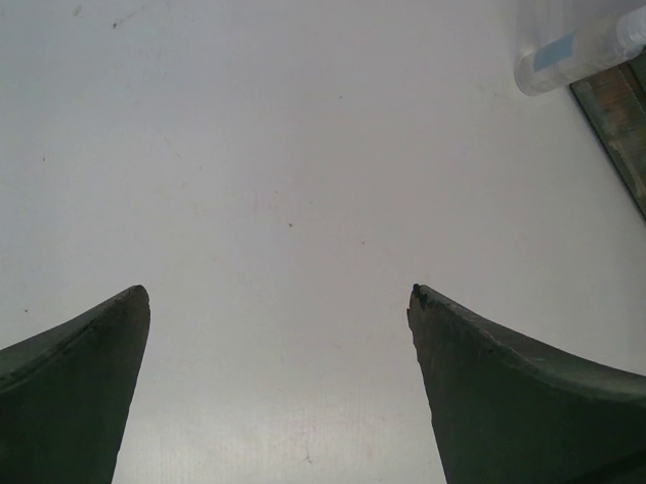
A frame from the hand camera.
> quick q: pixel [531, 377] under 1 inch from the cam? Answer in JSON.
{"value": false}
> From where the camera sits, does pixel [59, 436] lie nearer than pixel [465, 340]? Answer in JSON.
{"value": true}
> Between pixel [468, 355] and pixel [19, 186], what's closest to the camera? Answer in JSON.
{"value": "pixel [468, 355]"}
